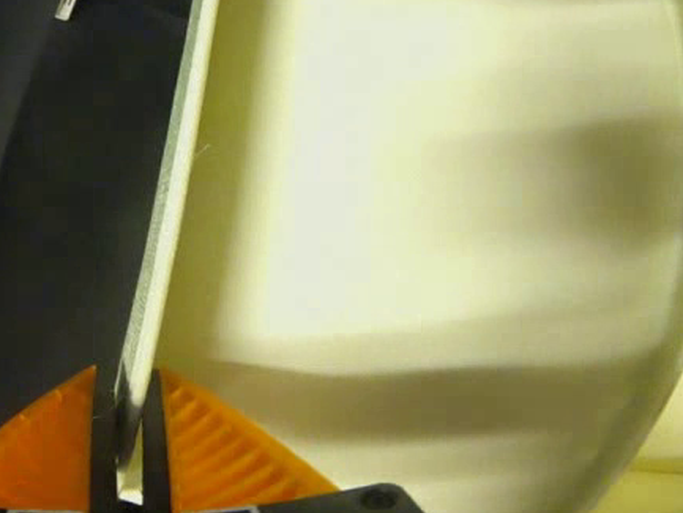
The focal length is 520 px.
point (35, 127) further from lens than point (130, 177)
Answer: No
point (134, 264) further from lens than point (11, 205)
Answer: Yes
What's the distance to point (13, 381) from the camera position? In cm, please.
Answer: 67.5 centimeters
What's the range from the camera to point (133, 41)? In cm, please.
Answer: 73.3 centimeters
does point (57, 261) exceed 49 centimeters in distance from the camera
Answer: Yes
